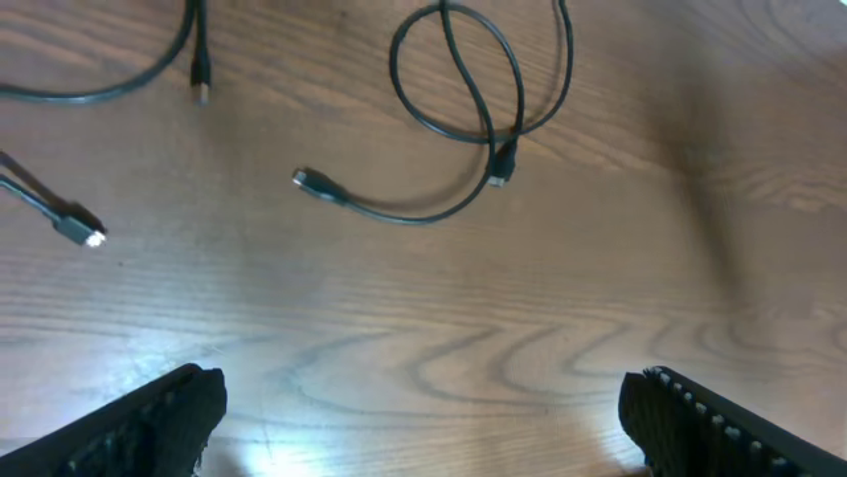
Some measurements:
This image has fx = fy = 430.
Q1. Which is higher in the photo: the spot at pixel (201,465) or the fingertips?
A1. The fingertips

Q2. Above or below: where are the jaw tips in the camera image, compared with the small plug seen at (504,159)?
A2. Below

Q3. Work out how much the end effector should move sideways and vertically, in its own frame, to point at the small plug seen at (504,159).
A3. Right by 77 millimeters, then down by 44 millimeters

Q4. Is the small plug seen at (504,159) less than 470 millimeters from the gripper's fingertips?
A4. Yes

